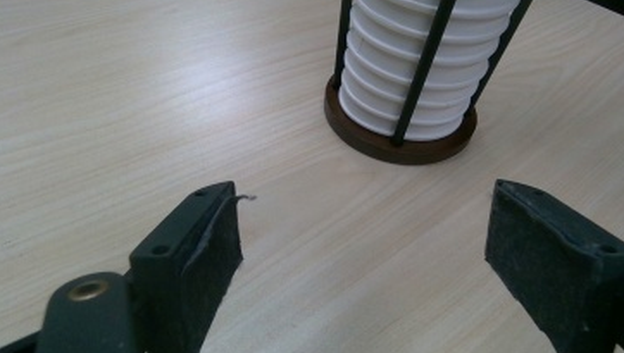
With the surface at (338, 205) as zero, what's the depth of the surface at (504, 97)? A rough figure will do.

8 cm

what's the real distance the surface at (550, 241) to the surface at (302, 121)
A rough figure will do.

20 cm

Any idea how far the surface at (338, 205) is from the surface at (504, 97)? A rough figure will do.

18 cm

